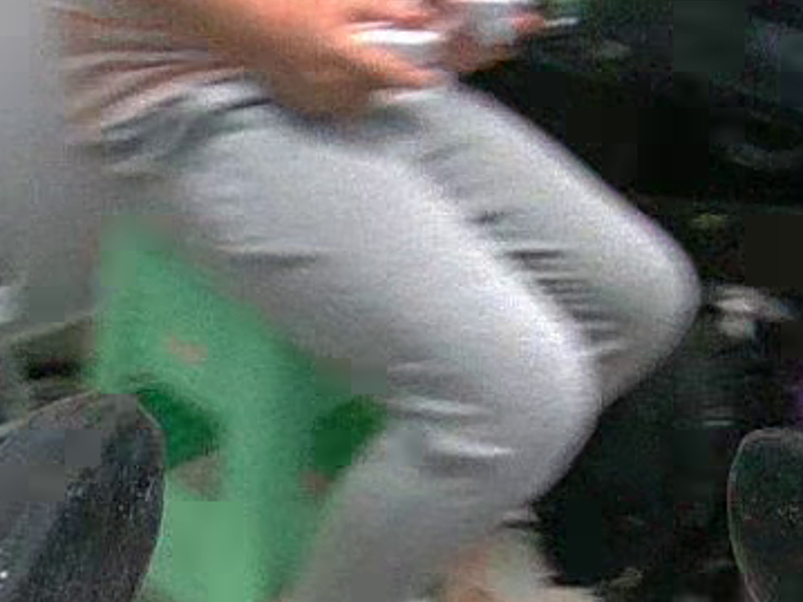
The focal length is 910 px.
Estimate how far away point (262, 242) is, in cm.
74.1
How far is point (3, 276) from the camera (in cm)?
100.4
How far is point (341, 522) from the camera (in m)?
0.784
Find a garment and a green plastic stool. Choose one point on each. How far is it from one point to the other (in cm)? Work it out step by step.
Garment: pixel (423, 242), depth ≈ 71.7 cm
Green plastic stool: pixel (260, 428), depth ≈ 89.2 cm
Gap in the image plane ≈ 21.8 cm
Depth gap = 89.2 - 71.7 = 17.5 cm
Straight-line distance = √(gap in the image plane² + depth gap²) = √(21.8² + 17.5²) = 28.0 cm
